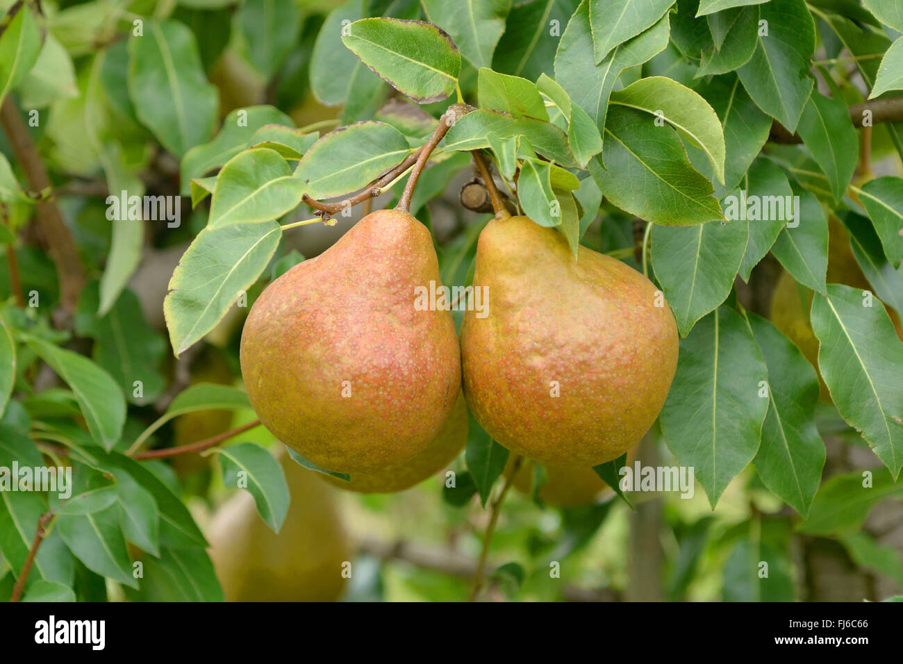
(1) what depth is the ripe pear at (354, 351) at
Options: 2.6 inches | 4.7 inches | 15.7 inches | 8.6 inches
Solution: 15.7 inches
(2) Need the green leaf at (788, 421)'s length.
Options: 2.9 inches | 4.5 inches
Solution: 2.9 inches
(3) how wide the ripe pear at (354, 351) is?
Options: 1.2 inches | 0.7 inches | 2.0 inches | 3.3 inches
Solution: 3.3 inches
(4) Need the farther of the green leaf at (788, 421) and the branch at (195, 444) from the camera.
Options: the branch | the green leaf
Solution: the branch
